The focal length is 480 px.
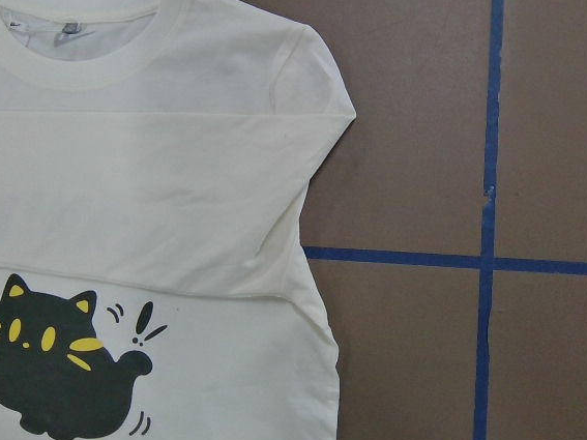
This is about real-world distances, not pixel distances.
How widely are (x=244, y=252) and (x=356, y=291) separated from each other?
0.315ft

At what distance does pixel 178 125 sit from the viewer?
40.9 centimetres

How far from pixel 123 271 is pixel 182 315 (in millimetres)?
62

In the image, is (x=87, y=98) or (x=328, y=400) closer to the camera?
(x=328, y=400)

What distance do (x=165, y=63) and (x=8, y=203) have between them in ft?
0.588

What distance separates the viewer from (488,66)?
392mm

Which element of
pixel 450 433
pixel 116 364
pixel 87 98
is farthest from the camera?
pixel 87 98

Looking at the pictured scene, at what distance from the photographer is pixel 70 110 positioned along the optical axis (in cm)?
41.9

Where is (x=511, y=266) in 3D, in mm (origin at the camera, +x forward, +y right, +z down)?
(376, 173, 37)

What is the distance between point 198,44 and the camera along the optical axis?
41.4cm

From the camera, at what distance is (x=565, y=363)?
0.365m

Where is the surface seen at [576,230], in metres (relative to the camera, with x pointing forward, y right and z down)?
(0.374, 0.224, 0.008)

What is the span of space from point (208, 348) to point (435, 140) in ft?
0.823

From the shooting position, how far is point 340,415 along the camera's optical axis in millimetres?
377

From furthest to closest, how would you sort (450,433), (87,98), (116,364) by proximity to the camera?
(87,98)
(116,364)
(450,433)

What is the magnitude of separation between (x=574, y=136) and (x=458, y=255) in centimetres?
13.4

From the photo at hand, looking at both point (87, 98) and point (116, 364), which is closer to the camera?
point (116, 364)

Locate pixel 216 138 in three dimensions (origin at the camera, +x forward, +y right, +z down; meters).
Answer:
(0.404, -0.064, -0.068)

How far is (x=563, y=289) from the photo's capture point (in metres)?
0.370

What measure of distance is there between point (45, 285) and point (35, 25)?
0.752 ft

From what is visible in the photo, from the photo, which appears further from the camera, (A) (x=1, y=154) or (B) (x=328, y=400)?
(A) (x=1, y=154)

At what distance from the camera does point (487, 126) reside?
0.388 metres

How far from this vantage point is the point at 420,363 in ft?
1.229
